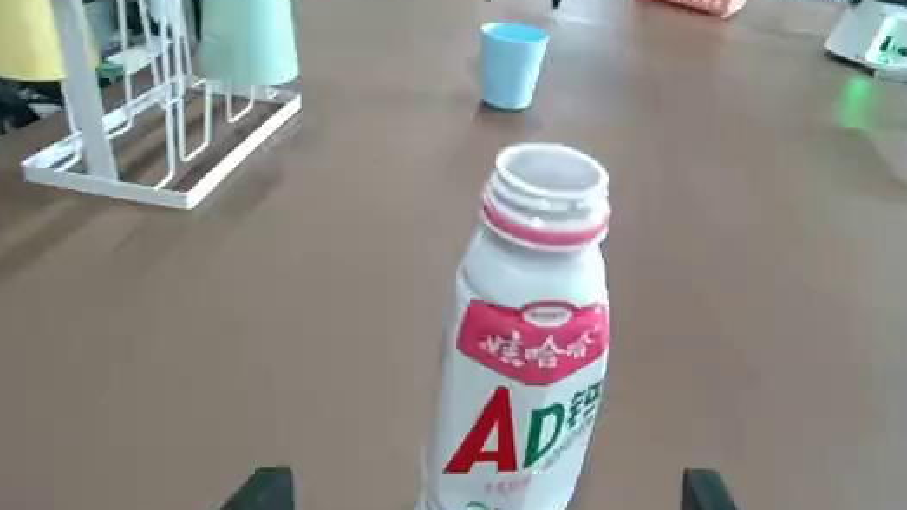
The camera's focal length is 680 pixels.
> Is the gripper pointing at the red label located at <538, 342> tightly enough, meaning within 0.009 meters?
nope
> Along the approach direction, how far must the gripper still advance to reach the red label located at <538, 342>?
6.0 centimeters along the approach axis.
